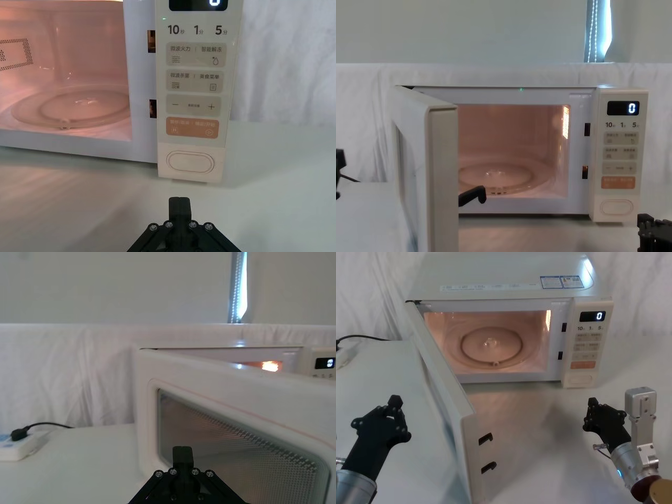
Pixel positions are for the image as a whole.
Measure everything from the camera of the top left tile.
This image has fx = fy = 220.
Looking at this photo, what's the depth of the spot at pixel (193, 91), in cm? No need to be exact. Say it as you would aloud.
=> Twenty-three centimetres.
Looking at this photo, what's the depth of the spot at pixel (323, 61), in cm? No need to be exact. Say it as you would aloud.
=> Forty-eight centimetres.
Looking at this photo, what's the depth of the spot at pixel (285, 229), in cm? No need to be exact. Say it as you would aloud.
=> Twenty-three centimetres.
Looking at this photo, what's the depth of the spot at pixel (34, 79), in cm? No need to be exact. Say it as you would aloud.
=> Fifty centimetres.
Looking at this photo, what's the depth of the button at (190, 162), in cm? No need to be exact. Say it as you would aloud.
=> Twenty-seven centimetres.
